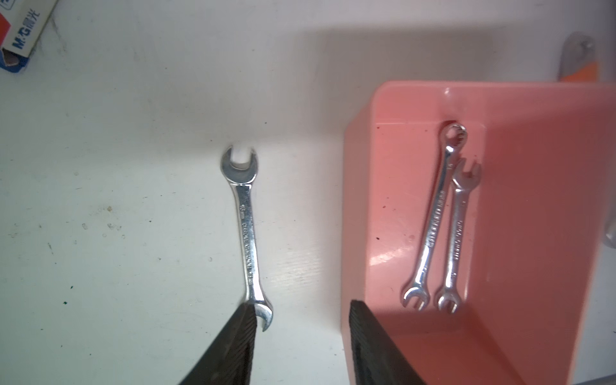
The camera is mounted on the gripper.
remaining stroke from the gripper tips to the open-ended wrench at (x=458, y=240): 4.3 in
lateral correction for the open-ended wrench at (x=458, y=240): right
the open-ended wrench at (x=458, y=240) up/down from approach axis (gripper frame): 2.1 in down
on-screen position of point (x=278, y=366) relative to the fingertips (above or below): below
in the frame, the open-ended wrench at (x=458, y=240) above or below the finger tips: above
